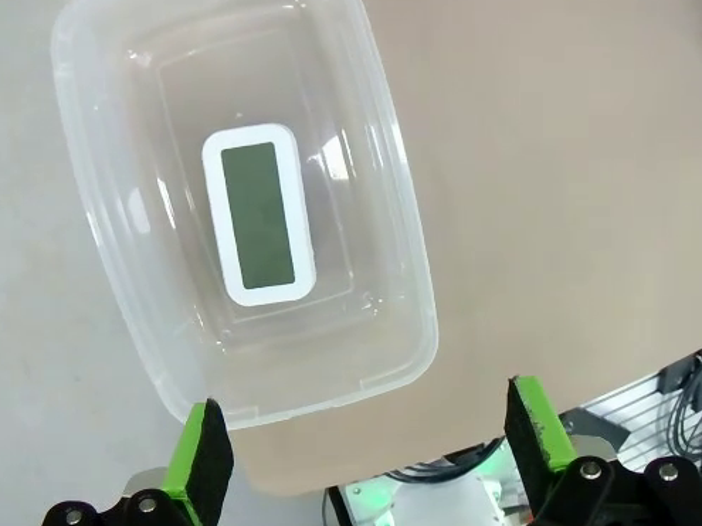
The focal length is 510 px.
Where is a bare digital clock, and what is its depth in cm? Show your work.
Position in the image: (258, 213)
Edges: (245, 126), (274, 302)
Size in pixels = sqrt((274 - 245)^2 + (302 - 126)^2) = 178 px
Actual size ≈ 13.6 cm
Depth = focal length * actual size / size in pixels = 510 * 13.6 / 178 = 39.0 cm
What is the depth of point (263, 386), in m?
0.39
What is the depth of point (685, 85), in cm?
43.2
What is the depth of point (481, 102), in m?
0.42
